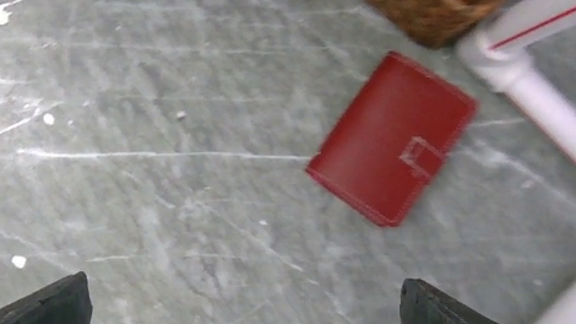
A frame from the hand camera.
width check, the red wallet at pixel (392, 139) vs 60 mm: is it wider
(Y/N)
Y
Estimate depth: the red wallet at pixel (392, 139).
About 36.7 cm
